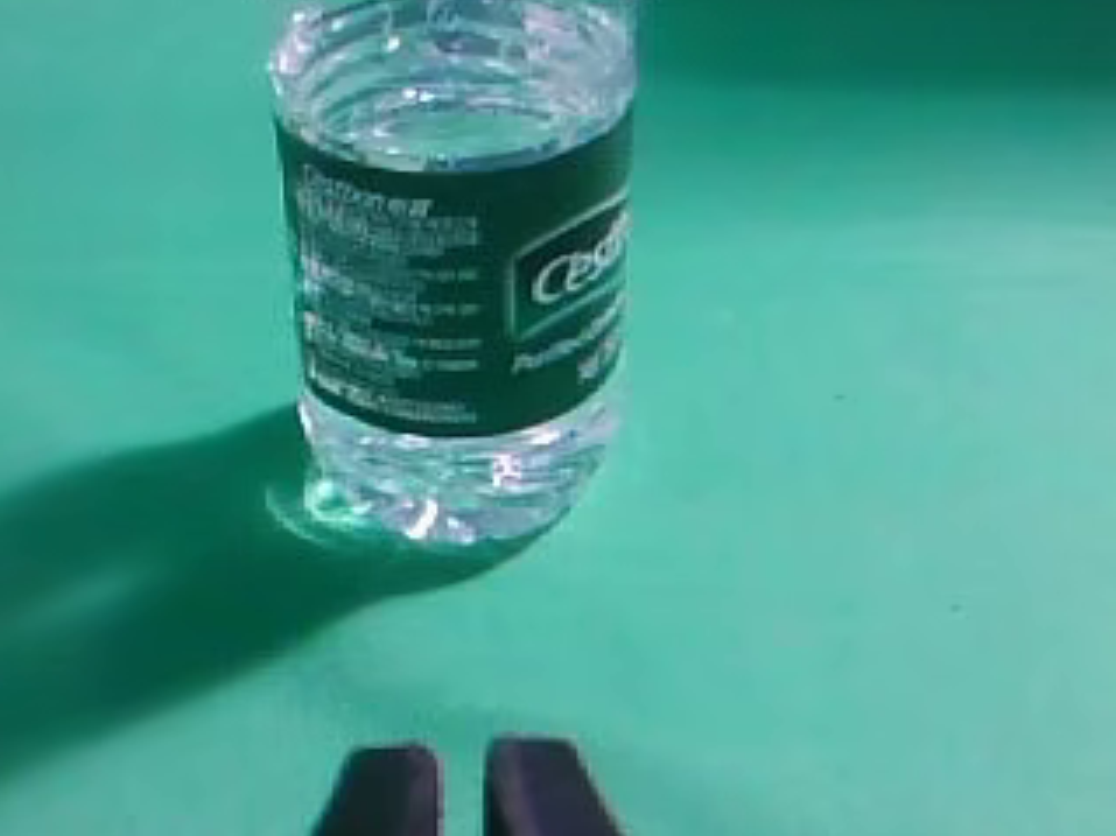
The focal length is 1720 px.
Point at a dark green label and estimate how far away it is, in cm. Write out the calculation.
Pixel: (456, 295)
Opposite edges: (297, 285), (619, 272)
Span in the image = sqrt((619 - 297)^2 + (285 - 272)^2) = 322 px
Actual span ≈ 5.5 cm
Depth = focal length * actual span / span in the image = 1720 * 5.5 / 322 = 29.4 cm
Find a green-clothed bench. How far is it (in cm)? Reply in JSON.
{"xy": [1068, 694], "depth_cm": 29.3}
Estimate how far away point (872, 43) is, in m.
0.469
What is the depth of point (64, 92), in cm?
45.8
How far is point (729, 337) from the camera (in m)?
0.370
